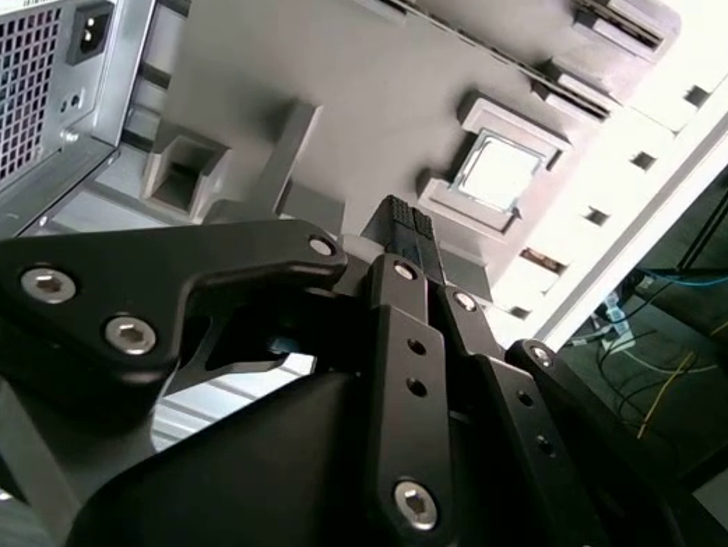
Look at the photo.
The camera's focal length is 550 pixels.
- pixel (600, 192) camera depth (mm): 319
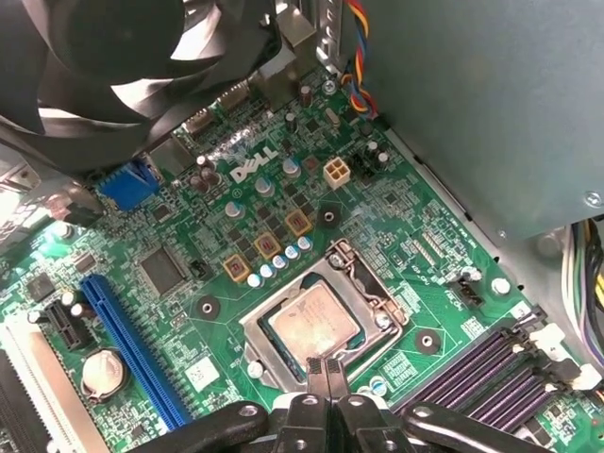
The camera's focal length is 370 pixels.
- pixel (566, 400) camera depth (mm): 166
